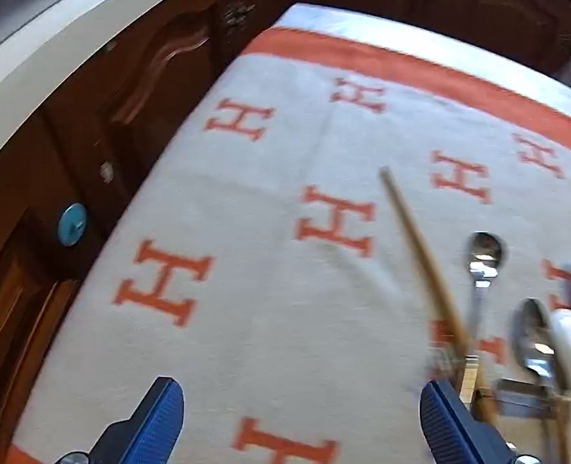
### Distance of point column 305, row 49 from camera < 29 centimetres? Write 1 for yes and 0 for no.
0

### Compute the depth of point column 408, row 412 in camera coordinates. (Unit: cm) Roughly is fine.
18 centimetres.

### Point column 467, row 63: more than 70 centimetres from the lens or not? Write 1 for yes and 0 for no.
0

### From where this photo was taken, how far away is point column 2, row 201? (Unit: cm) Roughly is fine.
About 23 centimetres from the camera.

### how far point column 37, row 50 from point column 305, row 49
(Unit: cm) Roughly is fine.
27 centimetres

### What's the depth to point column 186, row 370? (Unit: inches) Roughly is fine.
Somewhere near 7 inches.

